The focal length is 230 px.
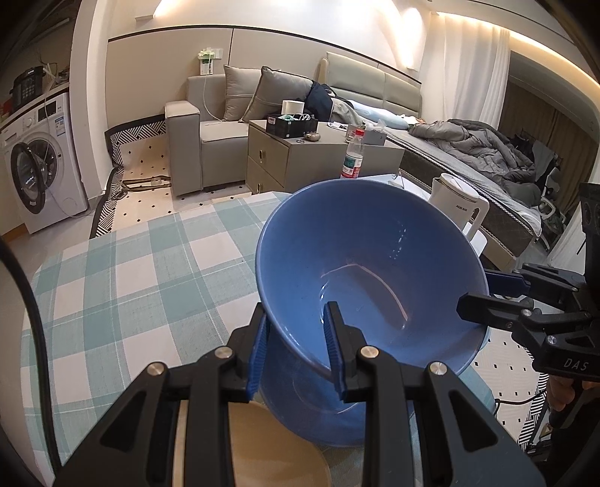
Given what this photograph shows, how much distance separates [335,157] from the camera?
2.851 feet

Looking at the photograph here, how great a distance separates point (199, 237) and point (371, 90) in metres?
2.598

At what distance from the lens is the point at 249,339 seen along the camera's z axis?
8.9 cm

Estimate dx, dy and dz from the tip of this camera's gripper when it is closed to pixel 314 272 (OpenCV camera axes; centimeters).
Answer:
(1.3, -1.6, 5.5)

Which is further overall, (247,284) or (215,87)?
(215,87)

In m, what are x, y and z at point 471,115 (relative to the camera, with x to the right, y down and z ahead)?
(2.250, -1.732, 1.974)

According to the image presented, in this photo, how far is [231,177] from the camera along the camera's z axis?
4.423ft

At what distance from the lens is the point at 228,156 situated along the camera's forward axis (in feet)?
4.016

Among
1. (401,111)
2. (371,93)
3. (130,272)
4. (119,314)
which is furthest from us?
(401,111)

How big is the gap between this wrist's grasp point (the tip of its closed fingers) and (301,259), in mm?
52

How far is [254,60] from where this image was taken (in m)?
1.440

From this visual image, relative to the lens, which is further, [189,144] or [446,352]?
[189,144]

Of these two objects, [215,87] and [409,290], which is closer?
[409,290]

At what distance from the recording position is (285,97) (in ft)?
4.364

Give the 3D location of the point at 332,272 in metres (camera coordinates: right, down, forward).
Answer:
(0.029, 0.021, 0.199)

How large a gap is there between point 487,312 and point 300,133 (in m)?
0.864

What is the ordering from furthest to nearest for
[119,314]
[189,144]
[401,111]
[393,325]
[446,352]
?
[401,111]
[189,144]
[119,314]
[393,325]
[446,352]

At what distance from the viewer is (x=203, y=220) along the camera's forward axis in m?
0.434

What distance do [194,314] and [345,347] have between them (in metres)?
0.263

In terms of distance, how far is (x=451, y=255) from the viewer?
0.529 ft

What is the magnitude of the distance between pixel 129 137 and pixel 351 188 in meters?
1.989

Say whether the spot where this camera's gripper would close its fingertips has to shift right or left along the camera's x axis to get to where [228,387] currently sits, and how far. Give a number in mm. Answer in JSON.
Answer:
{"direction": "left", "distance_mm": 24}

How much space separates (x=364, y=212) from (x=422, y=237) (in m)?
0.057

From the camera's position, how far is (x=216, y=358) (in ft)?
0.243

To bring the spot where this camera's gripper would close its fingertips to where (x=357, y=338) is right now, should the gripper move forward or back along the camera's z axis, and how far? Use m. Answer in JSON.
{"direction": "back", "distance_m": 0.042}

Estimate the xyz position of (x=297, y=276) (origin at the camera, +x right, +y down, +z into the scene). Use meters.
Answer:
(-0.001, 0.020, 0.167)

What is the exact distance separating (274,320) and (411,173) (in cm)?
166.9
